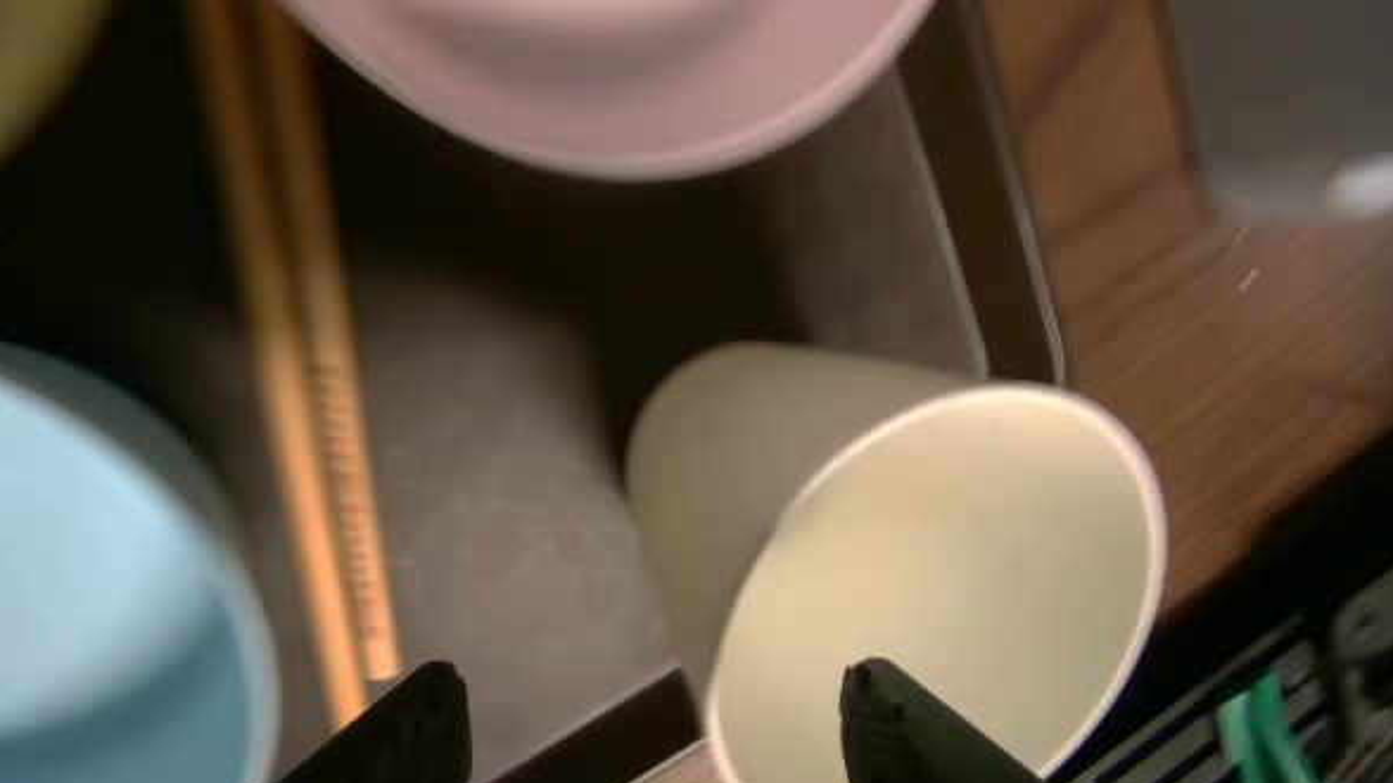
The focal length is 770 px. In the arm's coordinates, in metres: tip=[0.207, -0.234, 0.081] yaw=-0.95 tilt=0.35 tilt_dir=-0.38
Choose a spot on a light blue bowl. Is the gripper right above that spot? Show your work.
Light blue bowl: pixel (91, 748)
Going straight down, the gripper lands at: (532, 477)
Gap right in the image ~ -0.093 m
Gap up in the image ~ -0.047 m
Image right, in the arm's axes = (cos(yaw), sin(yaw)) = (cos(-0.95), sin(-0.95)) = (0.582, -0.813)
Image up, in the arm's axes = (-sin(yaw), cos(yaw)) = (0.813, 0.582)
Move = gap right * image right + gap up * image up = -0.093 * (0.582, -0.813) + (-0.047) * (0.813, 0.582) = (-0.092, 0.048) m
Target = tip + move = (0.207, -0.234) + (-0.092, 0.048) = (0.115, -0.186) m
Distance to move = sqrt((-0.092)**2 + 0.048**2) = 0.104 m
Lined up (within 0.02 m)? 0.104 >= 0.02, so no
